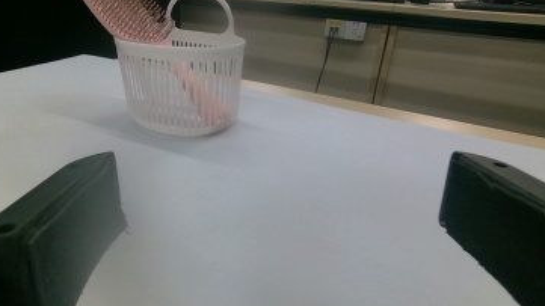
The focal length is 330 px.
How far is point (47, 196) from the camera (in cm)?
6.5
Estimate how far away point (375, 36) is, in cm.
138.5
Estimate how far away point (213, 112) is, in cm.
34.0
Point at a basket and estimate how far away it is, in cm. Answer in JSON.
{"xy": [183, 73], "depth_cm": 30.8}
